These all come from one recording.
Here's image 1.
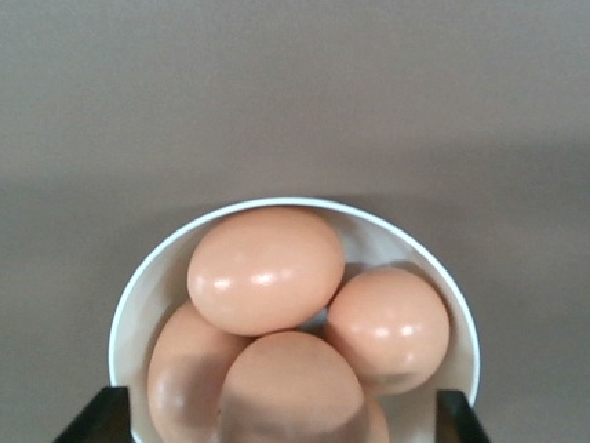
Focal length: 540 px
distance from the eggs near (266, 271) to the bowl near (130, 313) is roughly 0.050 m
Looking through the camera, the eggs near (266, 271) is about 0.164 m away.
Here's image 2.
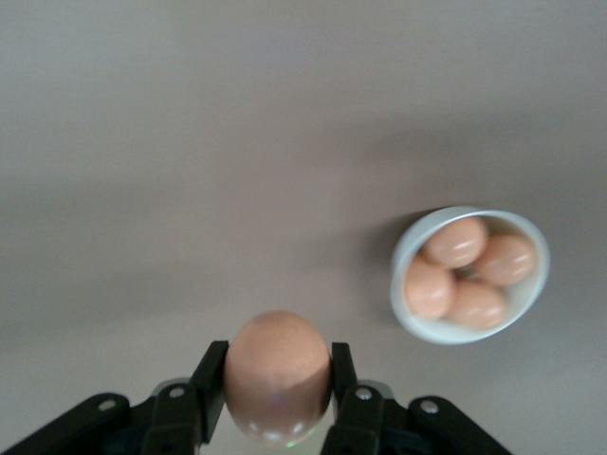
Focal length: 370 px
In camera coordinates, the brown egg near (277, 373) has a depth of 0.138 m.
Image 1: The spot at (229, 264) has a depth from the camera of 0.165 m.
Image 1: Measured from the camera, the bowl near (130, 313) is 0.179 m away.
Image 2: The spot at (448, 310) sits 0.291 m from the camera.
